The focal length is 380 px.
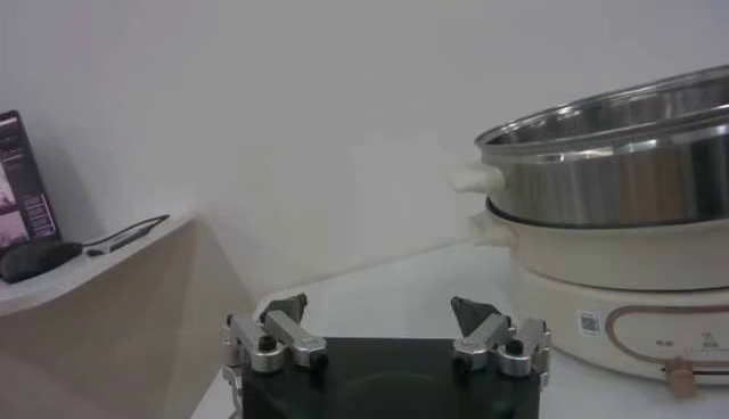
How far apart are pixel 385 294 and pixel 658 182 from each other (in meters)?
0.425

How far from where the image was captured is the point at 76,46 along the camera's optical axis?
2.188ft

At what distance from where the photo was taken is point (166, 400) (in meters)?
0.831

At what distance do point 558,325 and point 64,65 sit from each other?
884mm

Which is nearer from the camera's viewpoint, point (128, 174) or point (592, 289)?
point (592, 289)

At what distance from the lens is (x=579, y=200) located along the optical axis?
0.289 meters

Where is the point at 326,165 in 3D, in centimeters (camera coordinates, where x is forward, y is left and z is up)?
(69.9, 7.4, 8.4)

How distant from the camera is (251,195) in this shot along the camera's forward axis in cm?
71.8

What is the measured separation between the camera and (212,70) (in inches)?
26.29

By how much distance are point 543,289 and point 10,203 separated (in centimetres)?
88.5

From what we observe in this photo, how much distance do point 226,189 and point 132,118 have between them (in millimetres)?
213

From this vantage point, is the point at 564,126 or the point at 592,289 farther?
the point at 564,126

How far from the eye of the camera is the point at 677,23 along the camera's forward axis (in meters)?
0.601

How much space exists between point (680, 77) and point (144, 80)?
80.7cm

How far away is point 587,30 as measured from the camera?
0.619 metres

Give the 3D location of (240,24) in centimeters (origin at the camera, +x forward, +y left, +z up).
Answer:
(64.9, 21.9, 32.5)

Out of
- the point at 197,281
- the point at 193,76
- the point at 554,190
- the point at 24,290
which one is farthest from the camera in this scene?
the point at 197,281

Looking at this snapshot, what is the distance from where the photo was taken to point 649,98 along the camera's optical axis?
0.442m

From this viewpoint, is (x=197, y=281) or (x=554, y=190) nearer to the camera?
(x=554, y=190)

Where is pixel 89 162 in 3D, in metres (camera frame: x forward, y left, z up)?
(0.714, 0.533, 0.094)

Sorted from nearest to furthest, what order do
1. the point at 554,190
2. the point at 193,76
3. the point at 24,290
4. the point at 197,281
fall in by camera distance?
the point at 554,190 < the point at 24,290 < the point at 193,76 < the point at 197,281

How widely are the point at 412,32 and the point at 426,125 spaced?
16.0 centimetres

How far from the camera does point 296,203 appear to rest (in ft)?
2.356
